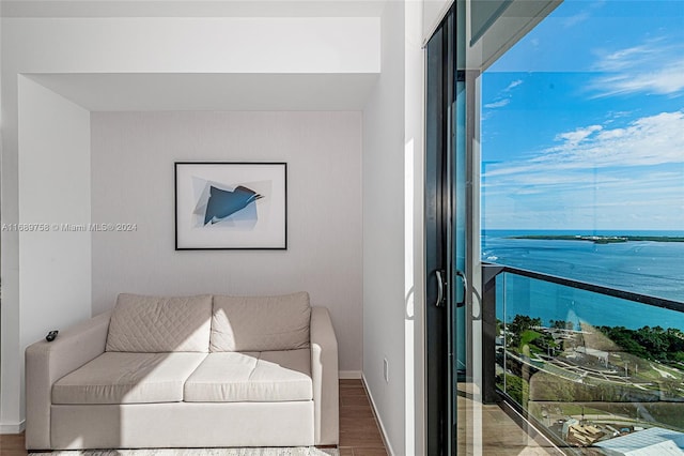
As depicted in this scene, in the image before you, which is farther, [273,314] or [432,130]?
[273,314]

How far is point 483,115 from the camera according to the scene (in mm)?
1816

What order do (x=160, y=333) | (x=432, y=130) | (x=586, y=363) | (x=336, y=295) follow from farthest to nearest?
(x=336, y=295), (x=160, y=333), (x=432, y=130), (x=586, y=363)

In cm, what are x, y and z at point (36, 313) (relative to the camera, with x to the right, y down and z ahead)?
(-216, 60, 365)

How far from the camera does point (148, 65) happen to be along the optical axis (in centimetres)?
346

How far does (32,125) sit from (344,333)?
294 centimetres

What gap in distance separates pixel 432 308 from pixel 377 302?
46.1 inches

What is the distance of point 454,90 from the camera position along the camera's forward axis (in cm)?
219

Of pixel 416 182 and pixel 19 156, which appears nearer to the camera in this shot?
pixel 416 182

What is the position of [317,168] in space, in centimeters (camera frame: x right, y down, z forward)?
(-22, -53, 462)

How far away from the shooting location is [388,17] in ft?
10.5

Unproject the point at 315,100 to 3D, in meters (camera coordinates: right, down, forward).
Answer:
(-0.21, -1.04, 4.20)

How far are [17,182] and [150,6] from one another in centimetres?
146

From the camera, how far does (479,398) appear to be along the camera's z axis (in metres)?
1.89

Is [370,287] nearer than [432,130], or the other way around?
[432,130]

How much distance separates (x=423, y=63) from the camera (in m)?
2.60

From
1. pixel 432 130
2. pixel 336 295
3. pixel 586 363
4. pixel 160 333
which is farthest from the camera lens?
pixel 336 295

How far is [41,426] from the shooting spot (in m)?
3.14

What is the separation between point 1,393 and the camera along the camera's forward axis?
3.48 meters

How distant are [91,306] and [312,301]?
76.7 inches

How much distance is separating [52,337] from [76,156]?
1.65 meters

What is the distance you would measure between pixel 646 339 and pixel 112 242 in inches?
174

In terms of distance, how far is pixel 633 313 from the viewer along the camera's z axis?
40.2 inches
